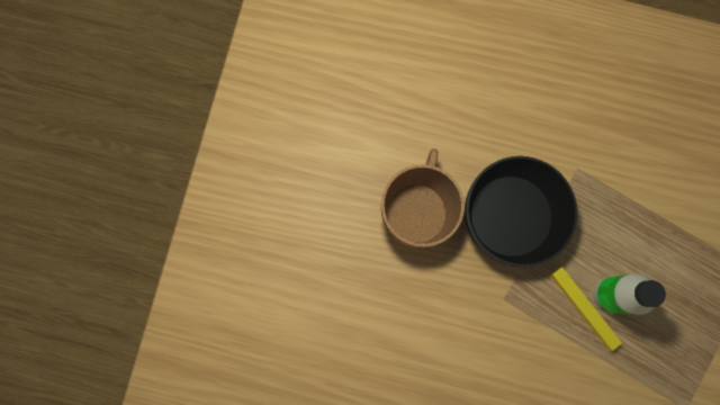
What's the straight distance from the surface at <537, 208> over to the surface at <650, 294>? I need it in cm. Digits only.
18.6

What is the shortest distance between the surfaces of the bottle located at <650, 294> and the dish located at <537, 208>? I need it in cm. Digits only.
7.0

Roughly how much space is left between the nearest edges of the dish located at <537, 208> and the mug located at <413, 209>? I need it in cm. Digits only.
0.7

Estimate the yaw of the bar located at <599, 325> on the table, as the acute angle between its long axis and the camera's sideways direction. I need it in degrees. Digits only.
53

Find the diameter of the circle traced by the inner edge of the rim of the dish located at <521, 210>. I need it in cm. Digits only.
13.1

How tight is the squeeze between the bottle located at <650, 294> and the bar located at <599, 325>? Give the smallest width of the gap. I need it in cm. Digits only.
0.8

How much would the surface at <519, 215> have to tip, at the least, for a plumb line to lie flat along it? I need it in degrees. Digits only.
90

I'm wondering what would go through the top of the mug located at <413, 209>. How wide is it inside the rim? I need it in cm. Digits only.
9.2

